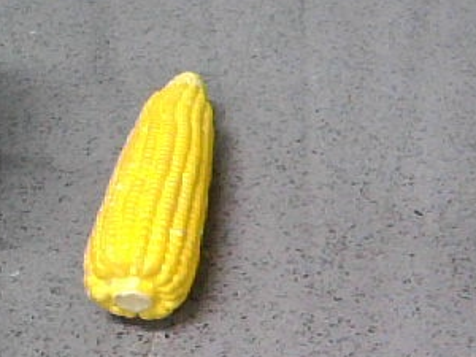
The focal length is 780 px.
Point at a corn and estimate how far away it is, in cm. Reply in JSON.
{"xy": [142, 254], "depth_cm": 34.8}
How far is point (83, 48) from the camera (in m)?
0.546
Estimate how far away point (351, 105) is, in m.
0.506
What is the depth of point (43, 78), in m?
0.520
